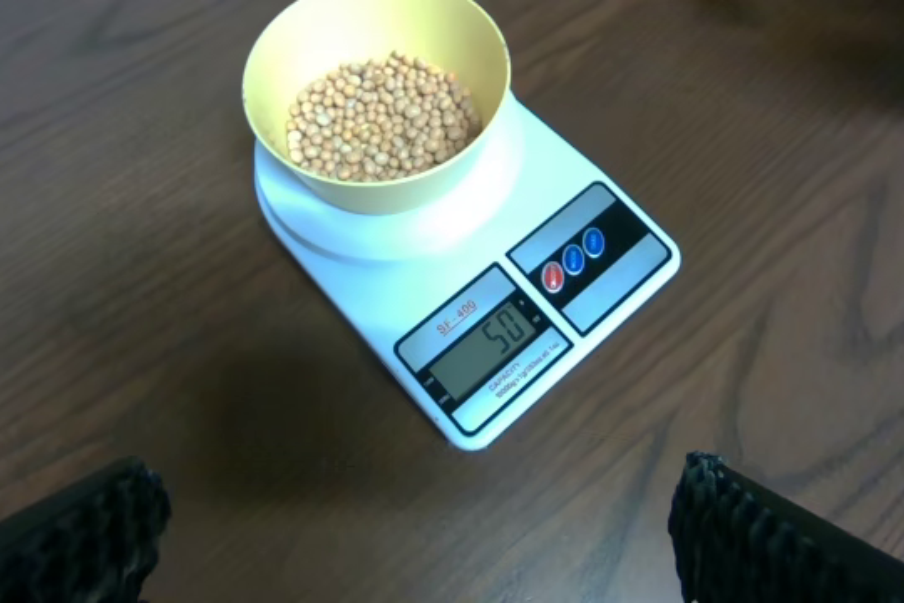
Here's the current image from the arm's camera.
Operator: If I want the jaws centered on the bowl at (384, 191) vertically in the wrist view, how far up or down do I go?
Robot: 0.5 inches up
Operator: Compared with the jaws, is the bowl at (384, 191) on the left or the right?
Robot: left
Operator: How far is the bowl at (384, 191) beyond where the jaws currently end, along the gripper axis?
Robot: 6.2 inches
Operator: Can you confirm the scale at (360, 287) lies to the right of the end effector?
Robot: nope
